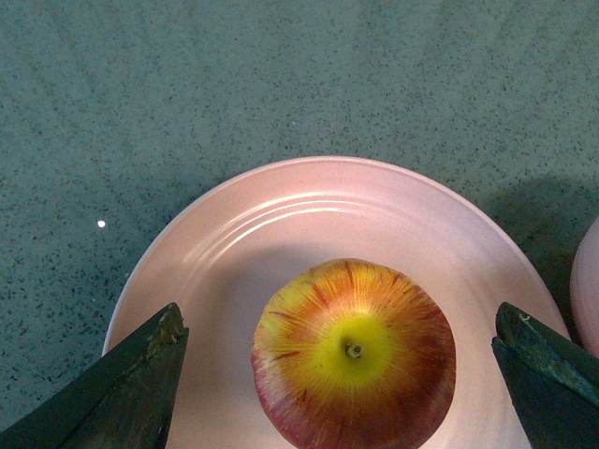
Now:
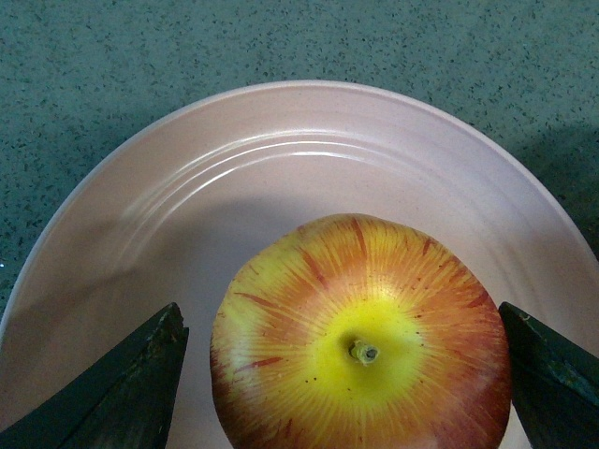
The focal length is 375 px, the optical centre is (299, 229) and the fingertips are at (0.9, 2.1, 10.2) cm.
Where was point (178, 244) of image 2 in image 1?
[222, 281]
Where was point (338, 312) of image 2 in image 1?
[336, 323]
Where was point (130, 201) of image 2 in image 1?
[188, 251]
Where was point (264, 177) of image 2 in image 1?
[286, 229]
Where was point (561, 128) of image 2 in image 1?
[529, 181]
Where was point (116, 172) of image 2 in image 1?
[178, 231]
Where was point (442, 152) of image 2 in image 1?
[424, 207]
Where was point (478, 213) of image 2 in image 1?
[456, 253]
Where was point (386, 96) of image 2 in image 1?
[378, 166]
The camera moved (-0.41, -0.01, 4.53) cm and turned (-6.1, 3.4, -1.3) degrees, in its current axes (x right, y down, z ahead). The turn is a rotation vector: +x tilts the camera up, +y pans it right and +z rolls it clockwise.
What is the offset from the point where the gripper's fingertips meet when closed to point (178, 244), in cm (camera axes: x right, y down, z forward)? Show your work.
Match in image 1: (222, 281)
Lens distortion: small
With the camera's turn undone = (222, 281) rotated by (6.1, -3.4, 1.3) degrees = (199, 239)
Shift in x = 199 - 178 = 21 px
Pixels from centre = 199 - 299 = -100 px
Depth = (focal length * move right - pixels from centre * move ahead) / shift = (375 * (-0.41) - (-100) * 4.53) / 21 = (-153.75 - (-453)) / 21 = 299.25 / 21 = 14.2 cm
Right of the camera = (x - centre x) * depth / focal length = (178 - 299) * 14.2 / 375 = -4.6 cm
Down from the camera = (y - centre y) * depth / focal length = (244 - 229) * 14.2 / 375 = 0.6 cm
From the fingertips = (right, down, depth) - fingertips = (-4.6, 0.6, 14.2) - (0.9, 2.1, 10.2) = (-5.5, -1.5, 4.0) cm
Between the fingers? no
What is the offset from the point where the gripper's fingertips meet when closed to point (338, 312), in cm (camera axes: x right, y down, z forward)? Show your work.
Match in image 1: (336, 323)
Lens distortion: small
With the camera's turn undone = (336, 323) rotated by (6.1, -3.4, 1.3) degrees = (311, 282)
Shift in y = 282 - 312 = -30 px
Pixels from centre = 282 - 229 = 53 px
Depth = (focal length * move down - pixels from centre * move ahead) / shift = (375 * (-0.01) - 53 * 4.53) / (-30) = (-3.75 - 240.09) / (-30) = -243.84 / (-30) = 8.1 cm
Right of the camera = (x - centre x) * depth / focal length = (338 - 299) * 8.1 / 375 = 0.8 cm
Down from the camera = (y - centre y) * depth / focal length = (312 - 229) * 8.1 / 375 = 1.8 cm
From the fingertips = (right, down, depth) - fingertips = (0.8, 1.8, 8.1) - (0.9, 2.1, 10.2) = (-0.1, -0.3, -2.1) cm
Between the fingers? maybe
